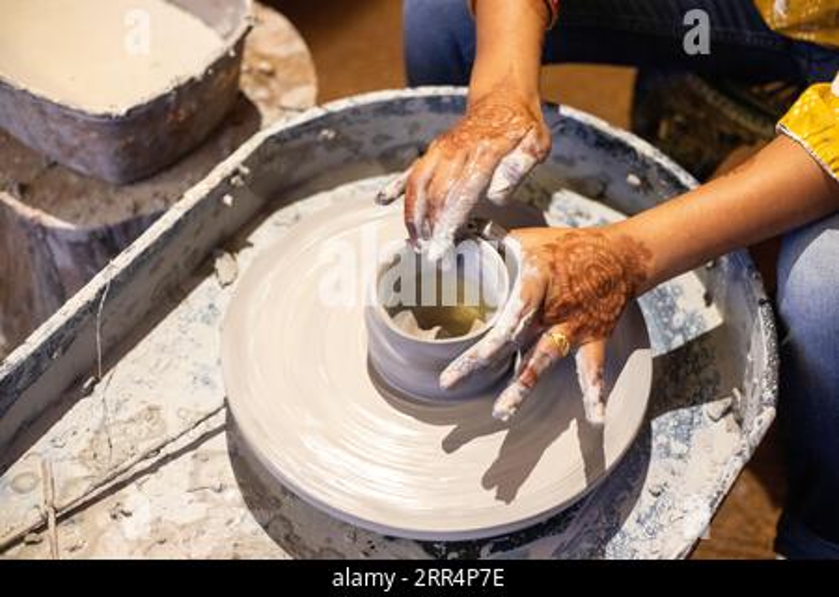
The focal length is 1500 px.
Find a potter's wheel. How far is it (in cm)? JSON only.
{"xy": [398, 433], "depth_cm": 101.5}
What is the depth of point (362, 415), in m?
1.025
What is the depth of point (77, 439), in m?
1.050
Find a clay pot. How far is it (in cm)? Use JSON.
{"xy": [426, 353], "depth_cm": 98.4}
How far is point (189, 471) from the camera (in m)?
1.051
